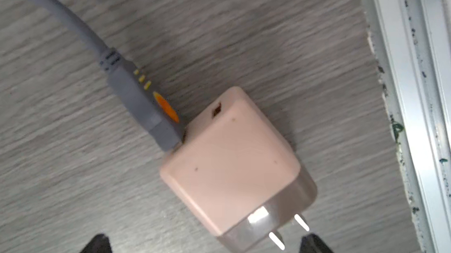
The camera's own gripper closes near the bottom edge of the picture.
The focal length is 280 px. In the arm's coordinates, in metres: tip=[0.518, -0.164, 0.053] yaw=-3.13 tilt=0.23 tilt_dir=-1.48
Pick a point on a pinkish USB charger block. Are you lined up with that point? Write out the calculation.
Pinkish USB charger block: pixel (234, 172)
Where the gripper would land: (212, 232)
Error right in the image: about 0.007 m
Error up in the image: about 0.022 m
Image right, in the arm's axes = (cos(yaw), sin(yaw)) = (cos(-3.13), sin(-3.13)) = (-1.000, -0.012)
Image up, in the arm's axes = (-sin(yaw), cos(yaw)) = (0.012, -1.000)
Move = error right * image right + error up * image up = 0.007 * (-1.000, -0.012) + 0.022 * (0.012, -1.000) = (-0.007, -0.022) m
Goal = tip + move = (0.518, -0.164) + (-0.007, -0.022) = (0.511, -0.186) m
Length of the move = sqrt((-0.007)^2 + (-0.022)^2) = 0.023 m
Lined up (within 0.02 m)? 0.023 >= 0.02, so no
